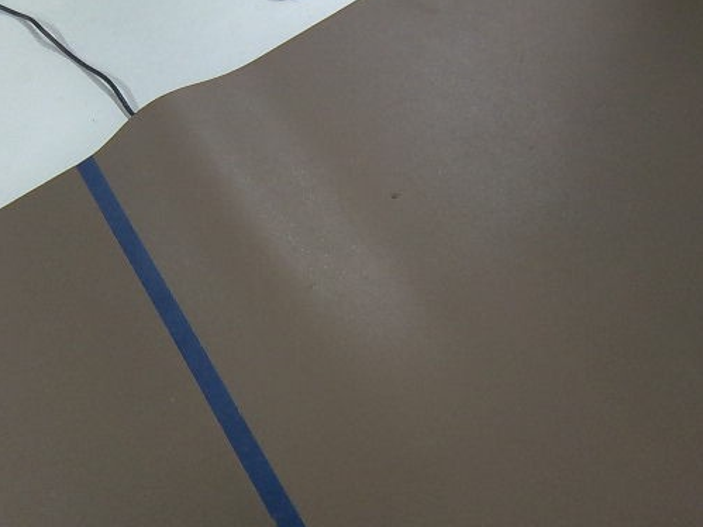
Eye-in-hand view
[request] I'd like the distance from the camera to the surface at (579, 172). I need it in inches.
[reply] 12.2
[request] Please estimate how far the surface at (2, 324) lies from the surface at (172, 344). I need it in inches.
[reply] 3.4
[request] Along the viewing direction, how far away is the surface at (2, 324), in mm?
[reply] 320
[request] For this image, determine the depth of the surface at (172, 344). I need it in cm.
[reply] 30.4
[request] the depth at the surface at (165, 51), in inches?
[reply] 19.8
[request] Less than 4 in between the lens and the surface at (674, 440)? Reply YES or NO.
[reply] NO
